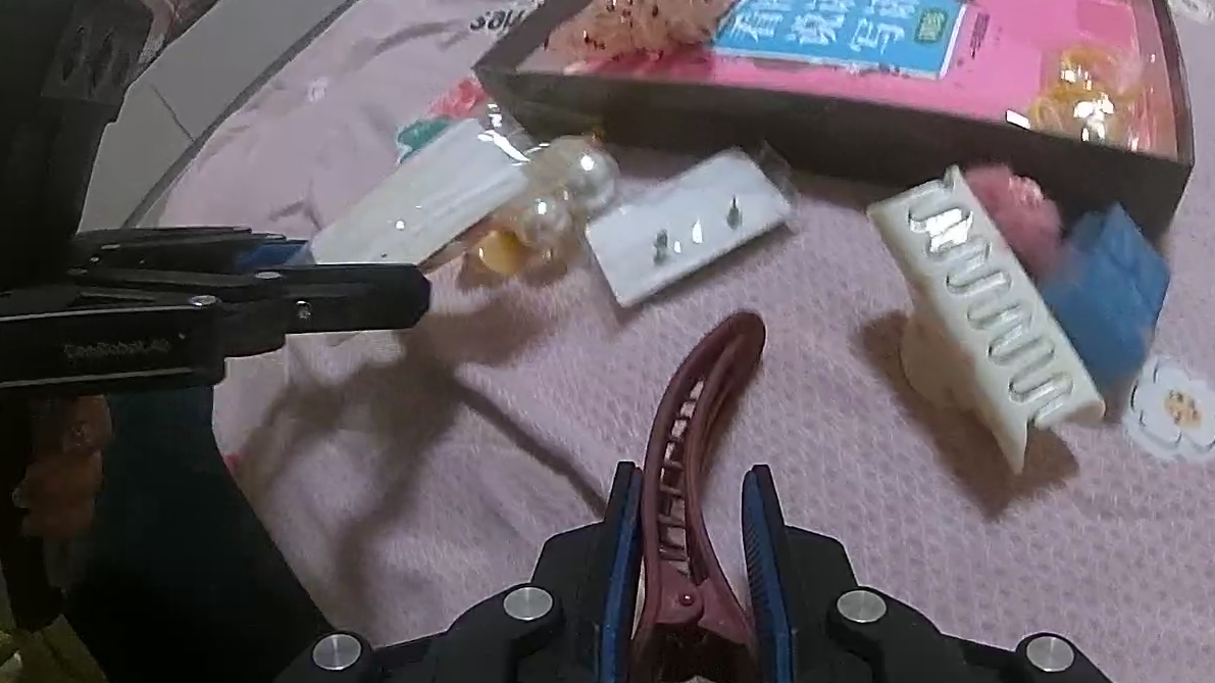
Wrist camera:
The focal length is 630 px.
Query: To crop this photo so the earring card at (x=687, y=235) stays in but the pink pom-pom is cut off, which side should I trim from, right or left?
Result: right
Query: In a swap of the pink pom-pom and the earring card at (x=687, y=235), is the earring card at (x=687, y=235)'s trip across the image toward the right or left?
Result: right
